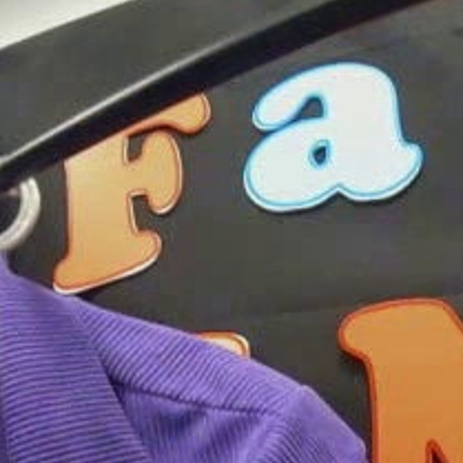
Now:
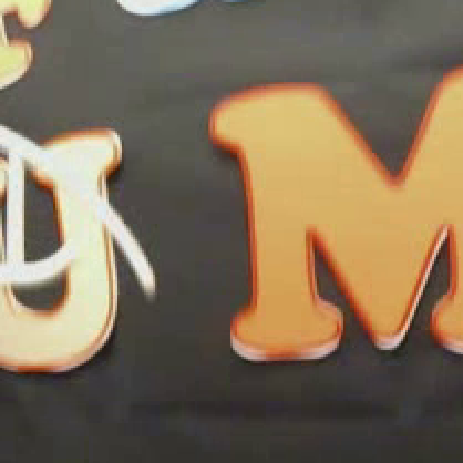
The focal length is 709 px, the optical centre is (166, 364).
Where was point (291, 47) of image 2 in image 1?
[417, 255]
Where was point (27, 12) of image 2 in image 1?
[157, 197]
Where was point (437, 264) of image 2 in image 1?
out of view
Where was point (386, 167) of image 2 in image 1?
out of view
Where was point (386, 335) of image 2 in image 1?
out of view
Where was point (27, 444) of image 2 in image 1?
out of view
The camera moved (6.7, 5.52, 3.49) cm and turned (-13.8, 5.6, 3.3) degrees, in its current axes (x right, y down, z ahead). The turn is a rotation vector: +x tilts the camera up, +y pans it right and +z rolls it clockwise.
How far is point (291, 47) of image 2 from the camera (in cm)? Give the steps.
In image 1: (417, 255)
Lens distortion: too large to triangulate
Depth ≈ 72.4 cm
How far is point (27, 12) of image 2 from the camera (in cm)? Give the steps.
In image 1: (157, 197)
Lens distortion: too large to triangulate
Depth ≈ 86.7 cm
